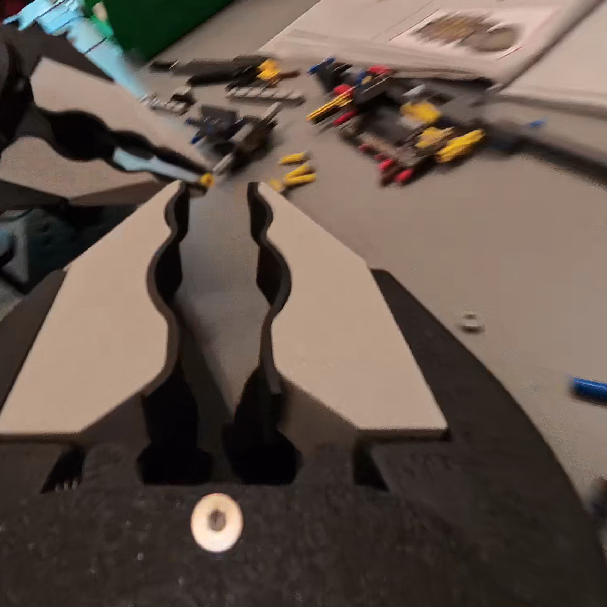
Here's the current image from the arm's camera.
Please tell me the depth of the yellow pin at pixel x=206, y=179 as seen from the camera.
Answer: 0.189m
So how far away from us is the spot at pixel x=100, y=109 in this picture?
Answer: 0.174m
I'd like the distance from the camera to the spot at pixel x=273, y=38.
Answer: 0.416m
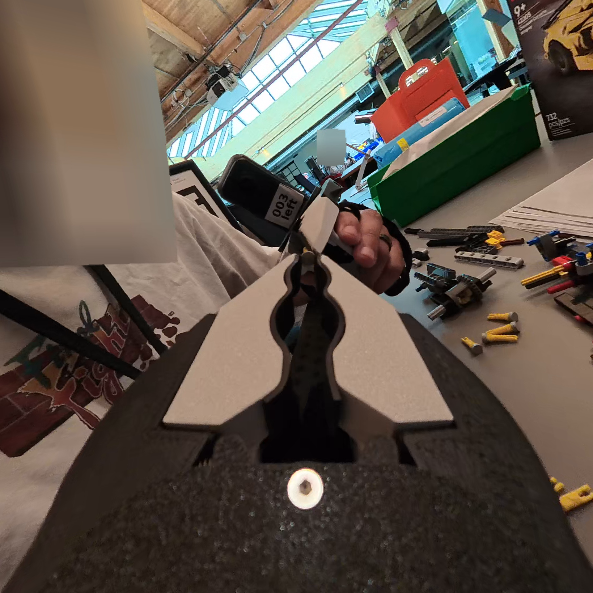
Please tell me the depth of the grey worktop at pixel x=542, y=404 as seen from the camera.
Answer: 0.161m
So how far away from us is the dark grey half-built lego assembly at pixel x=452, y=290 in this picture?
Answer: 0.261m
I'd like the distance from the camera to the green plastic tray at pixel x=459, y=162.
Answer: 0.493m
